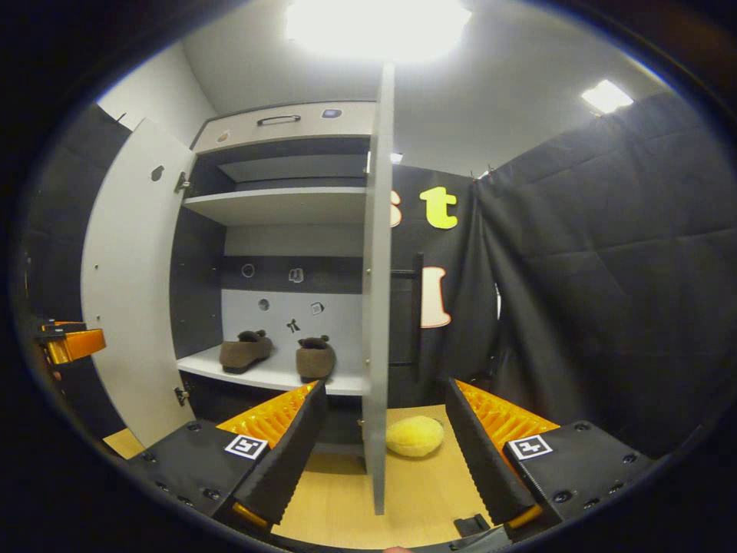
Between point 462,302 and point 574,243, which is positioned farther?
point 462,302

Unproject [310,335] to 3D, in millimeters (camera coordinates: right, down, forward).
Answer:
(-191, 214, 764)

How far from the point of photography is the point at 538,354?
2.389 feet

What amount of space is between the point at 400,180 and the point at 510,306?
970mm

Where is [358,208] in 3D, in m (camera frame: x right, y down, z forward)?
(-0.030, -0.206, 0.637)

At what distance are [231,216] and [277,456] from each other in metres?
0.761

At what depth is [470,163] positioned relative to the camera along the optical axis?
4.214 feet

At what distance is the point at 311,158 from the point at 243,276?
19.08 inches

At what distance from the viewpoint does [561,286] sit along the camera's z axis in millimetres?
690

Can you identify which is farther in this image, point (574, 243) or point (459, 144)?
point (459, 144)

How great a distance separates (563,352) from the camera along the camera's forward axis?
619 mm

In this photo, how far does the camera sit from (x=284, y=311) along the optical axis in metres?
0.768

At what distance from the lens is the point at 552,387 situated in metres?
0.613

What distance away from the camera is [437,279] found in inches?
46.83

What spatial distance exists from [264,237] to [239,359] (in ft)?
1.548

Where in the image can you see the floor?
[325,498]

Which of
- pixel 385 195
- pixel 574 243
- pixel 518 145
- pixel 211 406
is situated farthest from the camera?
pixel 518 145

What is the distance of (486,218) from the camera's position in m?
1.217
